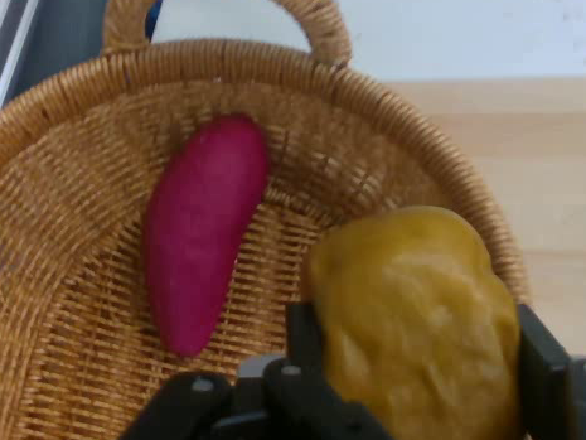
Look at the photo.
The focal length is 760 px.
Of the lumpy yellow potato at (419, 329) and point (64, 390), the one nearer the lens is the lumpy yellow potato at (419, 329).
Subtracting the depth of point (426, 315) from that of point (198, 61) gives 17cm.
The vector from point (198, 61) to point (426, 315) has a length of 20cm.
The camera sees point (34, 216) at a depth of 35cm.
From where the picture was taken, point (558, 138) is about 38cm away.
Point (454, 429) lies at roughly 15cm from the camera.
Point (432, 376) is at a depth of 15cm.
